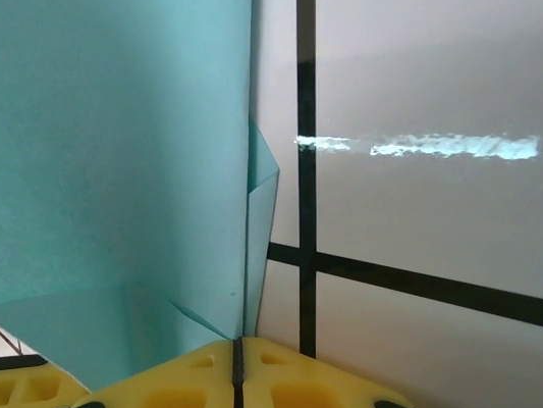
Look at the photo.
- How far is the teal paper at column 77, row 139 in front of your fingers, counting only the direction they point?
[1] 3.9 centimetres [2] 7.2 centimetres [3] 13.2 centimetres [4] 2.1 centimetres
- 4
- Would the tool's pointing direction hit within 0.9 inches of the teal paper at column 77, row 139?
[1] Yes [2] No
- 2
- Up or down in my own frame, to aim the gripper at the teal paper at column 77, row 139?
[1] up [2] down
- 1
